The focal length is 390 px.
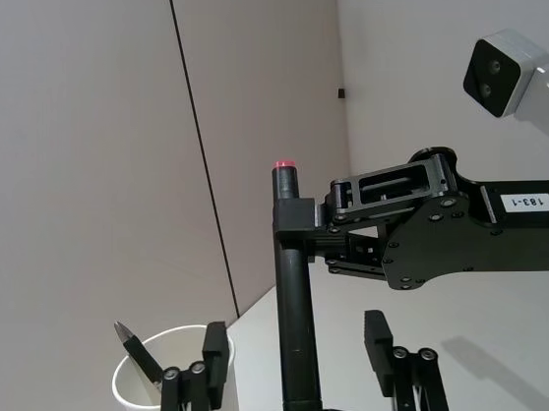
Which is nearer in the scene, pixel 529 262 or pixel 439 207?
pixel 439 207

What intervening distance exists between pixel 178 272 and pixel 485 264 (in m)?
0.324

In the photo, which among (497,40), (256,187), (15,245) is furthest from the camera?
(256,187)

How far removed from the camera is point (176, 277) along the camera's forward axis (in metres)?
0.430

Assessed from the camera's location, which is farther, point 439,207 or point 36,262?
point 36,262

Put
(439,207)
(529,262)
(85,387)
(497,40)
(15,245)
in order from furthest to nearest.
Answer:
1. (85,387)
2. (15,245)
3. (497,40)
4. (529,262)
5. (439,207)

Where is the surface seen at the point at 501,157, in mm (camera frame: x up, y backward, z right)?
(80, -635, 378)

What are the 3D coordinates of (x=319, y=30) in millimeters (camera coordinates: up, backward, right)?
(296, -651, 76)

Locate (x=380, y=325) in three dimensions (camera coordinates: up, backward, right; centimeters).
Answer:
(-5.2, -16.8, 4.6)

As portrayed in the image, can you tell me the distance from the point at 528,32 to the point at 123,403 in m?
0.680

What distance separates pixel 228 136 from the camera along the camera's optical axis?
1.623 ft

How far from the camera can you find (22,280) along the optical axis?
0.299m

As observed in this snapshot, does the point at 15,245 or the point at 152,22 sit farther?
the point at 152,22

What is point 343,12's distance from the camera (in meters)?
0.690

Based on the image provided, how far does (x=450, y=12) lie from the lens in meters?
0.601

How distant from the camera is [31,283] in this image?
1.002 ft

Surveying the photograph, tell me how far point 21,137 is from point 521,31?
65.1cm

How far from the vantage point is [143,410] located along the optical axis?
0.244 meters

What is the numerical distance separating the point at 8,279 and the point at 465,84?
1.210ft

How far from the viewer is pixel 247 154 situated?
20.73 inches

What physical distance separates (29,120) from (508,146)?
659mm

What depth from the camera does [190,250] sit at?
446mm

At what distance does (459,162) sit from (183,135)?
1.607 ft
